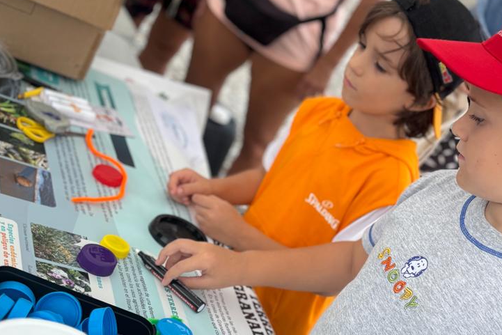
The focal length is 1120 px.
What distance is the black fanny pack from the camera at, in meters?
2.06 m

